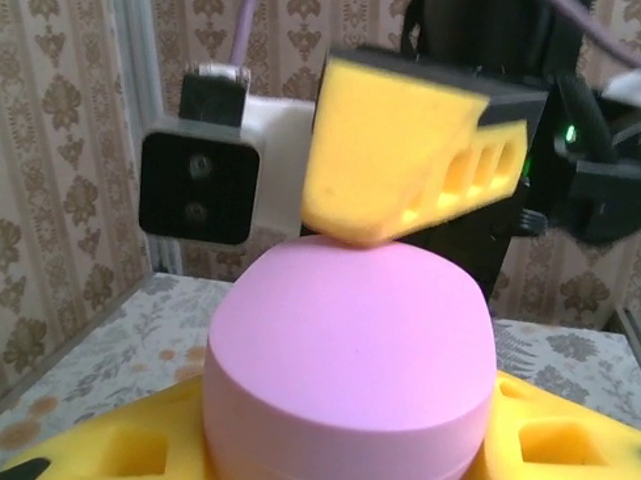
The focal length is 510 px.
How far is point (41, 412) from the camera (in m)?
0.553
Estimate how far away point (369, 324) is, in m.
0.064
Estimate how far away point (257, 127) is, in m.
0.183
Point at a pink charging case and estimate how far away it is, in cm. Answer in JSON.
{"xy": [350, 367], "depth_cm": 5.8}
